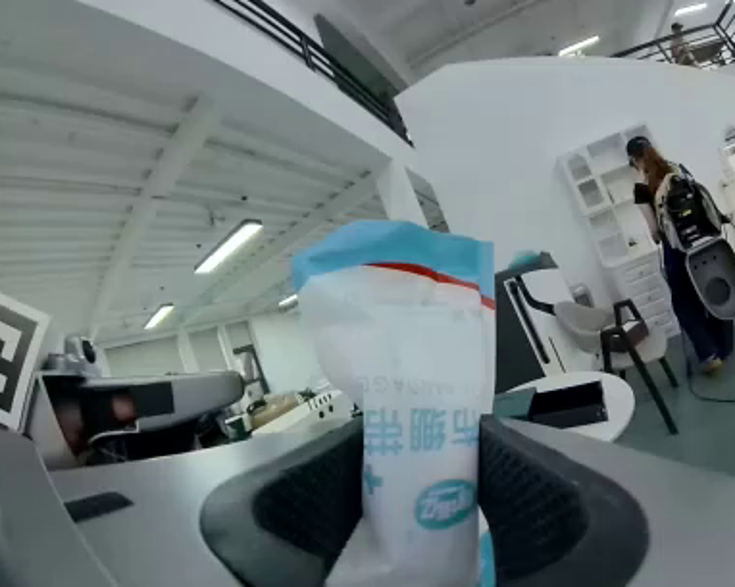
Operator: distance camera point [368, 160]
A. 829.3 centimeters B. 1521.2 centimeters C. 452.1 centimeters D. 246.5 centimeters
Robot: D
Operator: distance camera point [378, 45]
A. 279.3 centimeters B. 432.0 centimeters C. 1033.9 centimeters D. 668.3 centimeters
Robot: B
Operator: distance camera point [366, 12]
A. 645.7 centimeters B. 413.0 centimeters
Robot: B
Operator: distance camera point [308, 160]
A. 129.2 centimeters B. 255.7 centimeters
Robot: B
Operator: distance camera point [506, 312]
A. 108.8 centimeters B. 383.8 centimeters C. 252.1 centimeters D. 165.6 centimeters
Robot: D
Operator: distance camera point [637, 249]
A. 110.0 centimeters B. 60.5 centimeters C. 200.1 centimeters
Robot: C
